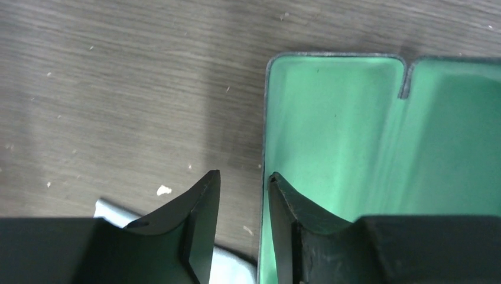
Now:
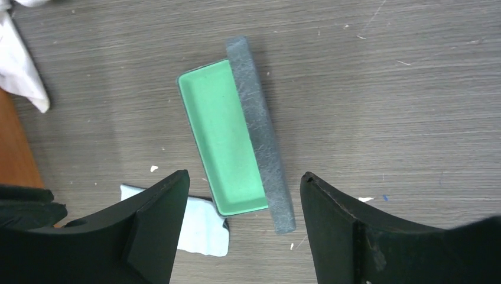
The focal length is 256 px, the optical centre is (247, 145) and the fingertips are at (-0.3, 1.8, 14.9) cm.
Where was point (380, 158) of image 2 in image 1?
out of view
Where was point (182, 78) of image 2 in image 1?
[281, 62]
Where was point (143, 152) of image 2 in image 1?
[152, 161]
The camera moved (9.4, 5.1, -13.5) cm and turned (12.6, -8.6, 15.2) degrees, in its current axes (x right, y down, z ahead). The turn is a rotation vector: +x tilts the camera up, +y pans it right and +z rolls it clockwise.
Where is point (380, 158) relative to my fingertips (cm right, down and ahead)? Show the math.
Same point in image 1: out of view, so can't triangulate
Estimated depth ≈ 26.3 cm
Right of the camera = (x − centre x) × depth ÷ focal length = (380 − 247) × 26.3 ÷ 256 = 13.7 cm
Down from the camera = (y − centre y) × depth ÷ focal length = (158 − 145) × 26.3 ÷ 256 = 1.3 cm
Offset = (right, down, depth) − fingertips = (13.7, 1.3, 26.3) − (-0.3, 1.8, 14.9) = (14.0, -0.5, 11.4) cm
If I closed now, would that point be between the fingertips? no
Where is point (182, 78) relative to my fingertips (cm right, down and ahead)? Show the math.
Same point in image 1: (281, 62)
Lens distortion: small
Corrected for the turn = (281, 62) rotated by (-12.6, 8.6, -15.2) degrees = (303, 108)
Shift in x = 303 − 182 = 121 px
Pixels from centre = 303 − 247 = 56 px
Depth = (focal length × move right − pixels from centre × move ahead) ÷ shift = (256 × 9.4 − 56 × (-13.5)) ÷ 121 = (2406.4 − (-756)) ÷ 121 = 3162.4 ÷ 121 = 26.1 cm
Right of the camera = (x − centre x) × depth ÷ focal length = (182 − 247) × 26.1 ÷ 256 = -6.6 cm
Down from the camera = (y − centre y) × depth ÷ focal length = (78 − 145) × 26.1 ÷ 256 = -6.8 cm
Offset = (right, down, depth) − fingertips = (-6.6, -6.8, 26.1) − (-0.3, 1.8, 14.9) = (-6.3, -8.6, 11.2) cm
If I closed now, would that point be between the fingertips? no
